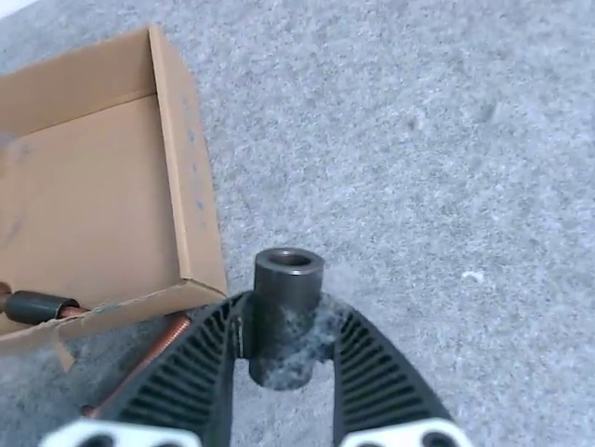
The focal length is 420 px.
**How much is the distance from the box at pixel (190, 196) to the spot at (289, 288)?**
I'd say 12.2 centimeters.

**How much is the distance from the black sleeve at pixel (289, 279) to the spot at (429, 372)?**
I'd say 13.0 centimeters.

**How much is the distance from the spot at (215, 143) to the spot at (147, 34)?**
I'd say 7.1 centimeters.

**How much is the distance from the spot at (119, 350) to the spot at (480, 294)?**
I'd say 19.5 centimeters.

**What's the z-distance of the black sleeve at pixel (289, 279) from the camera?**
It's roughly 10.4 centimeters from the lens.

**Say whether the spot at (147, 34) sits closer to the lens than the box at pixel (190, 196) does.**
No

